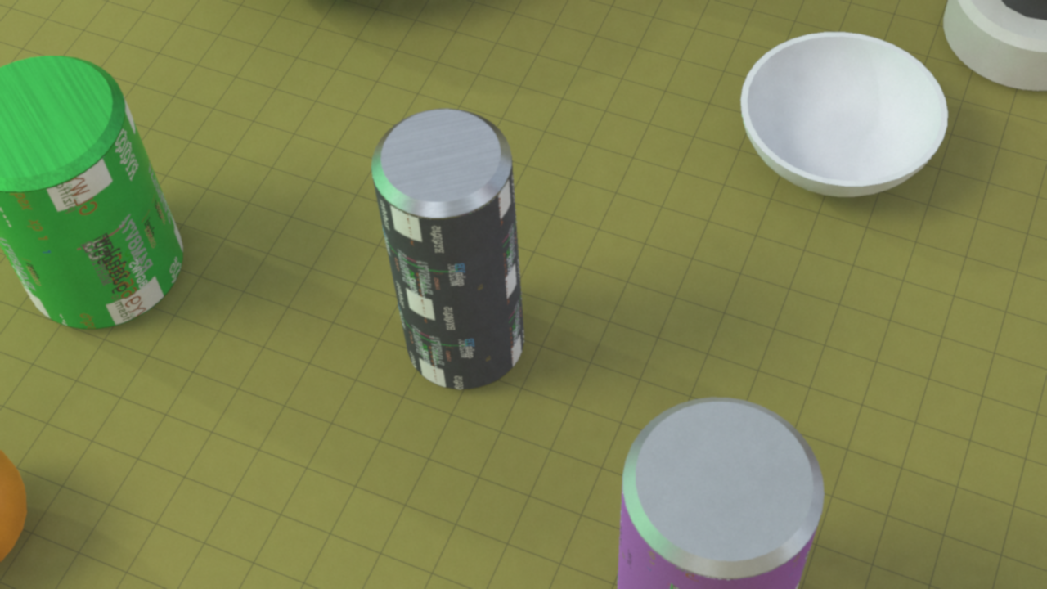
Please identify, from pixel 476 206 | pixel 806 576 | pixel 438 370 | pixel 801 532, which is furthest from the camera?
pixel 438 370

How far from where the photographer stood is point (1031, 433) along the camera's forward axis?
603mm

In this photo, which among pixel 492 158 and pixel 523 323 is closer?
pixel 492 158

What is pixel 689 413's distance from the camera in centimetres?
47.6

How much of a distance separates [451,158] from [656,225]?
6.79 inches

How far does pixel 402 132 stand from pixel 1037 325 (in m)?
0.30

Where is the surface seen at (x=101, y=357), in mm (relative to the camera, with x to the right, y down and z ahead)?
(-192, 29, 642)

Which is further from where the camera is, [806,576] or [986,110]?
[986,110]

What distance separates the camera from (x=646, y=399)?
2.031 feet

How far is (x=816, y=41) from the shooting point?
695mm

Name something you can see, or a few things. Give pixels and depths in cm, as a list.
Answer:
- can (452, 245): 53.1 cm

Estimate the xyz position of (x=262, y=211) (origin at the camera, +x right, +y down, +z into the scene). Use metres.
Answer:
(-0.127, -0.040, 0.686)

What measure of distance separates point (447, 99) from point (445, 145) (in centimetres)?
19.7

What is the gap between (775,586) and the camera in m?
0.46

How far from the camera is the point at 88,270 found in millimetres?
610

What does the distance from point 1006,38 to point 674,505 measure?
13.91 inches

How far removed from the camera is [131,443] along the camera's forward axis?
61.6 centimetres

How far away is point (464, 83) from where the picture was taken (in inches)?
28.65
